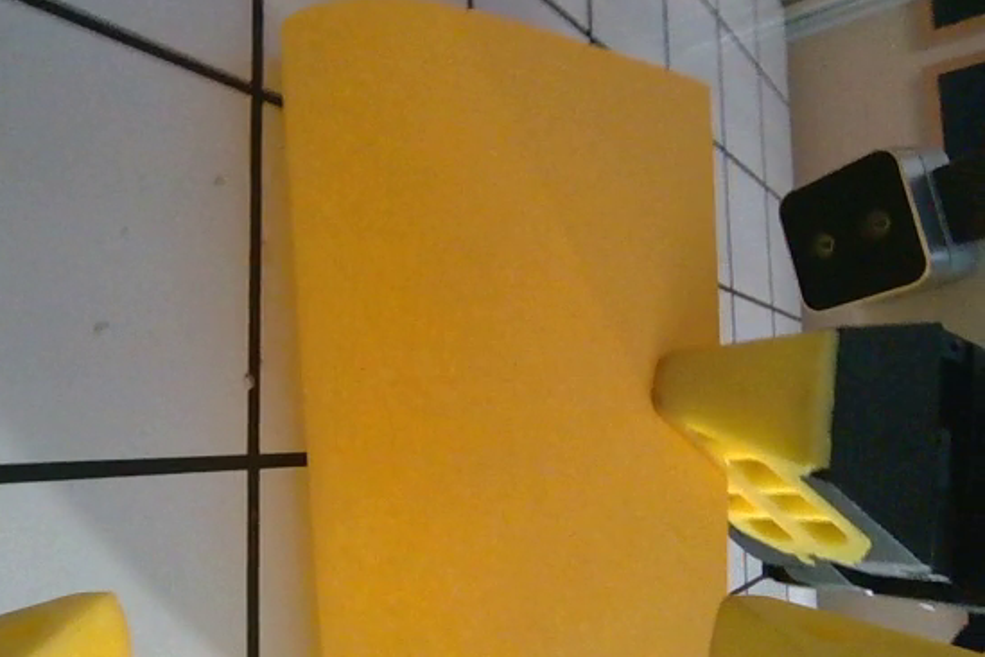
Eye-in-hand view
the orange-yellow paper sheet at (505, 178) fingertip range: 109 mm
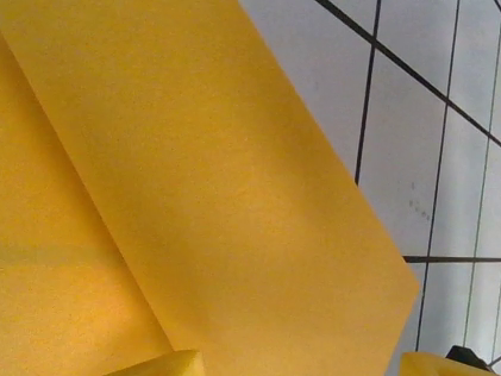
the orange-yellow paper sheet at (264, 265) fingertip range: 24 mm
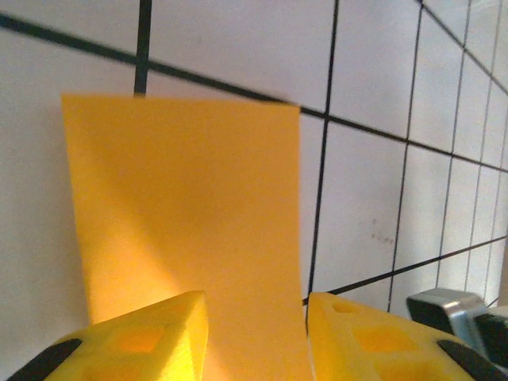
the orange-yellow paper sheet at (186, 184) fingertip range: 50 mm
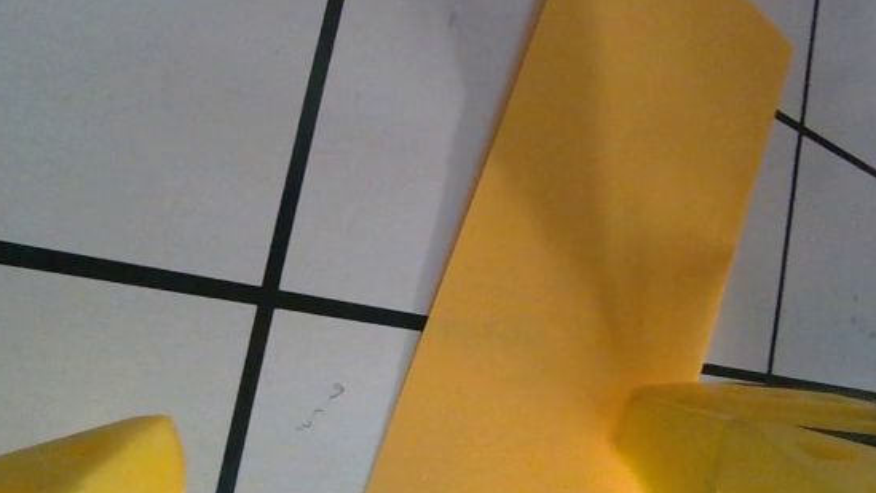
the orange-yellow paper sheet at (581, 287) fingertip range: 99 mm
